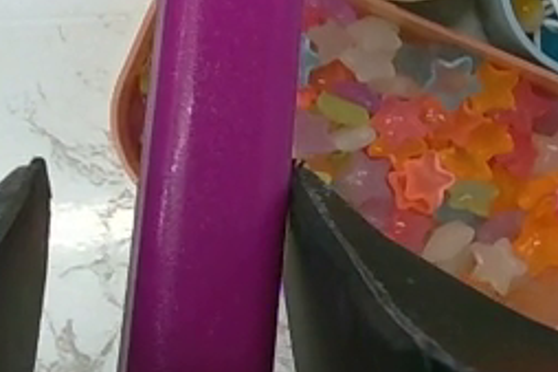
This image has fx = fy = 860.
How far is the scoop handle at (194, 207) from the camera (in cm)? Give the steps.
True size: about 2.1 cm
Opposite edges: (140, 203), (284, 216)
Size in pixels = sqrt((284 - 140)^2 + (216 - 203)^2) = 145 px
Distance = focal length * true size / size in pixels = 860 * 2.1 / 145 = 12.5 cm
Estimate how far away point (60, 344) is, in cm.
36.5
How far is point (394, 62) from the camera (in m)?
0.335
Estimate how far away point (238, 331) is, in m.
0.120
